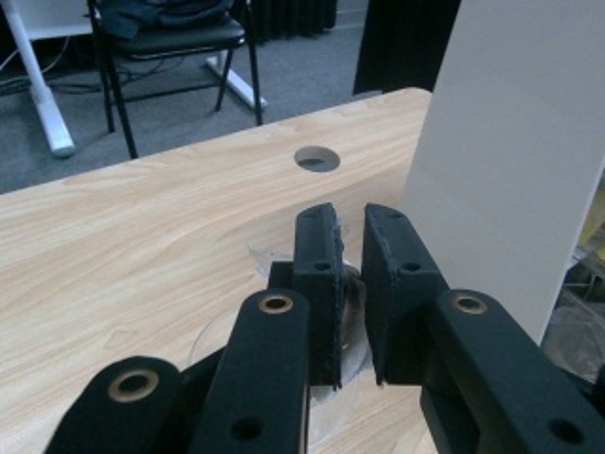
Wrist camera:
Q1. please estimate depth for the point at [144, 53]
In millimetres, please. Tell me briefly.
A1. I'd estimate 1081 mm.

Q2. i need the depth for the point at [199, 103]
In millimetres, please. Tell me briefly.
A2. Looks like 1666 mm.

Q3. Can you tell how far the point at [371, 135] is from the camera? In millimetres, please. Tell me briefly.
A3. 490 mm from the camera.

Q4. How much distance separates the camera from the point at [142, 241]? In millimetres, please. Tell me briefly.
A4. 337 mm, roughly.

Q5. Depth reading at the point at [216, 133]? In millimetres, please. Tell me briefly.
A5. About 1514 mm.

